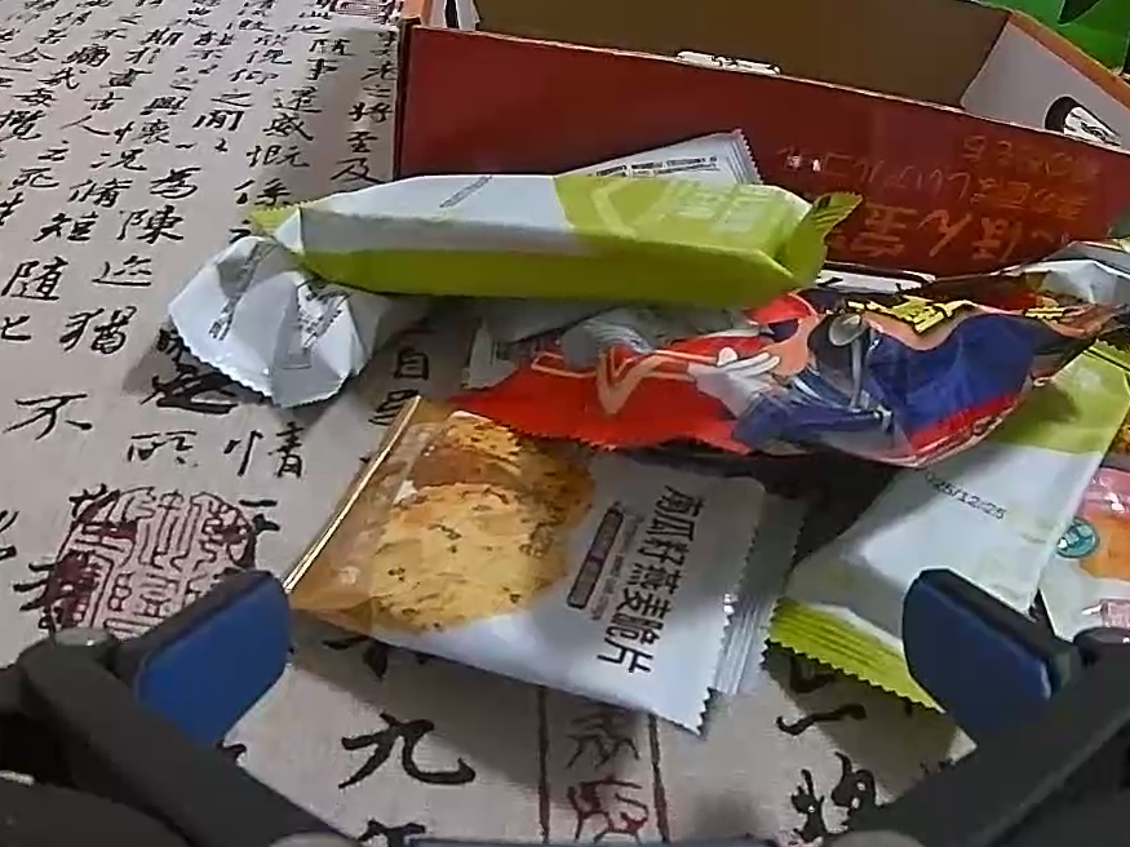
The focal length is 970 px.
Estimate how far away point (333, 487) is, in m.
0.207
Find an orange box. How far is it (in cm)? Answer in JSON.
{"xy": [553, 49], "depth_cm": 26.7}
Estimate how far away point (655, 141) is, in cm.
28.6
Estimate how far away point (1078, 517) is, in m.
0.233
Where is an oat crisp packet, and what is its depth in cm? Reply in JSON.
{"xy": [581, 573], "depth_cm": 17.4}
